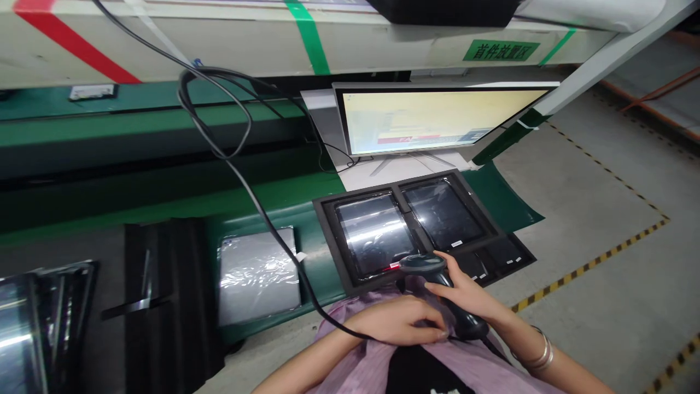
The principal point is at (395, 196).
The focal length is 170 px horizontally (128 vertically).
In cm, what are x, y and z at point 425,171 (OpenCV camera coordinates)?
(10.5, -11.8, 61.3)

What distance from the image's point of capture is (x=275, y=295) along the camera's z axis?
1.324 ft

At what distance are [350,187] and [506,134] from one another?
1.663ft

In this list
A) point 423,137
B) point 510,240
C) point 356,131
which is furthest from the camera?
point 510,240

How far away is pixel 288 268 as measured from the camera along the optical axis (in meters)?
0.43

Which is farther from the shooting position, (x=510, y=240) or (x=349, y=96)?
(x=510, y=240)

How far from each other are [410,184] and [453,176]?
147 mm

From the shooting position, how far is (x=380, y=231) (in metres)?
1.04

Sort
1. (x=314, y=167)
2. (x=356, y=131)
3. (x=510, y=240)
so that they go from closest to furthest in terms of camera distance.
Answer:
1. (x=356, y=131)
2. (x=314, y=167)
3. (x=510, y=240)

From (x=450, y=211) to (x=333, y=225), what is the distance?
31.8 cm

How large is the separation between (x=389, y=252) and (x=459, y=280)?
178mm

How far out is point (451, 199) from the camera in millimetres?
512

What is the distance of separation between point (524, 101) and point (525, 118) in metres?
0.09

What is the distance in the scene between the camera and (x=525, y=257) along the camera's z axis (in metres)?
0.82

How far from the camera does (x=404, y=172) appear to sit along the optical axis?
1.969 ft

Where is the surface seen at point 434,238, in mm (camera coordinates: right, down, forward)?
(103, 142, 454)

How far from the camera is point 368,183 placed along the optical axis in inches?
22.39

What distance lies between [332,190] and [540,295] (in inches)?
69.69

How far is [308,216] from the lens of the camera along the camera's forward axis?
1.677ft

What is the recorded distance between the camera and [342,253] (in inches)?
15.93

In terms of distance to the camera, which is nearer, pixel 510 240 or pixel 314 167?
pixel 314 167

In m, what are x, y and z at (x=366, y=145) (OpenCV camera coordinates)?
(-0.077, -0.182, 0.468)
